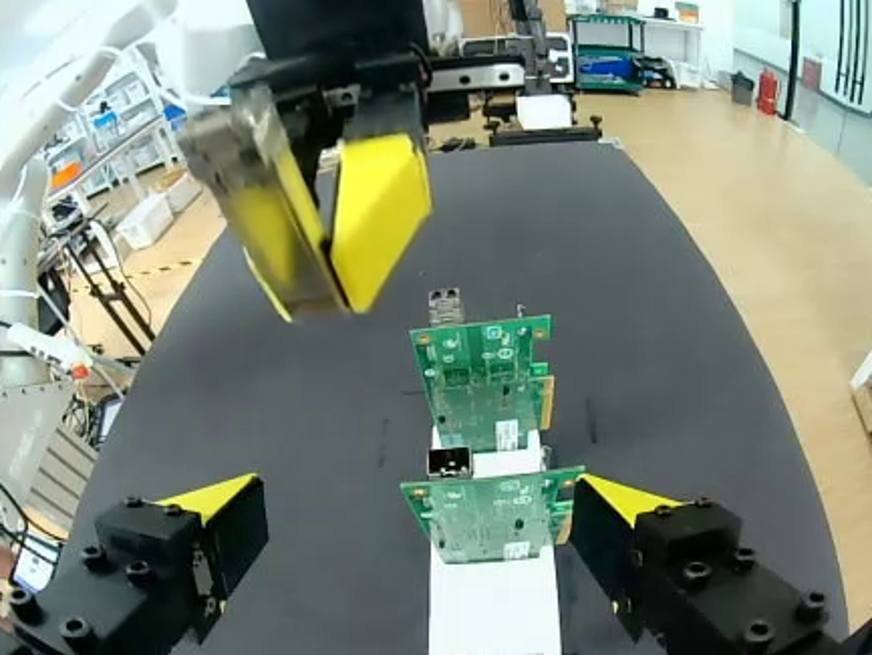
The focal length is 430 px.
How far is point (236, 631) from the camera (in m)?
0.225
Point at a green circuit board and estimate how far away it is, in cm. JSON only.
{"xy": [490, 396], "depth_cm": 23.0}
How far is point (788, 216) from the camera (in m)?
1.600
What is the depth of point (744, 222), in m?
1.613
